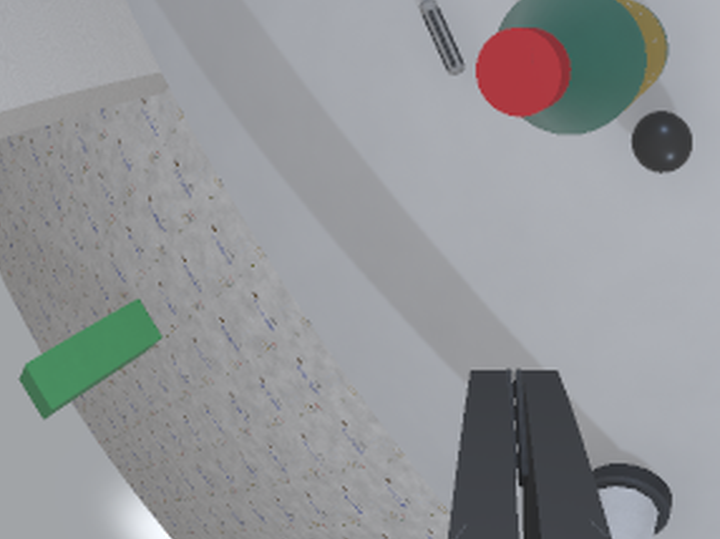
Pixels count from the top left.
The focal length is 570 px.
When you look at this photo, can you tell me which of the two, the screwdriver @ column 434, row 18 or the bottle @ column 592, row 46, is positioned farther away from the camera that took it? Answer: the screwdriver
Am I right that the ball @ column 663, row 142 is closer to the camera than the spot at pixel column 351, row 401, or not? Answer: yes
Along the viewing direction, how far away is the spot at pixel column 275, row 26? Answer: around 47.0 centimetres
